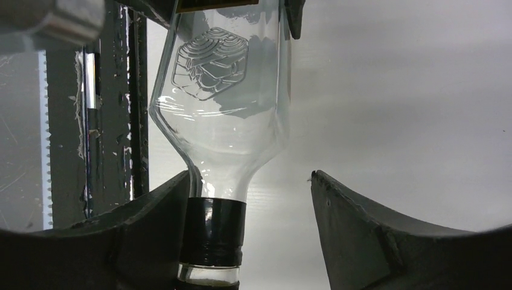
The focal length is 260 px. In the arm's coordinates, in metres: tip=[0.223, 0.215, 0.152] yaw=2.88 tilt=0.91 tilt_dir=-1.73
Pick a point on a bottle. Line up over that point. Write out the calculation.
Bottle: at (219, 106)
Spot straight below the gripper: (251, 175)
Gap right in the image ≈ -0.012 m
Gap up in the image ≈ 0.035 m
Image right, in the arm's axes = (cos(yaw), sin(yaw)) = (cos(2.88), sin(2.88)) = (-0.966, 0.259)
Image up, in the arm's axes = (-sin(yaw), cos(yaw)) = (-0.259, -0.966)
Move = gap right × image right + gap up × image up = -0.012 × (-0.966, 0.259) + 0.035 × (-0.259, -0.966) = (0.003, -0.037) m
Target = tip + move = (0.223, 0.215) + (0.003, -0.037) = (0.226, 0.178) m
Length of the move = √(0.003² + (-0.037)²) = 0.037 m
Already lined up (within 0.02 m)? 0.037 ≥ 0.02, so no
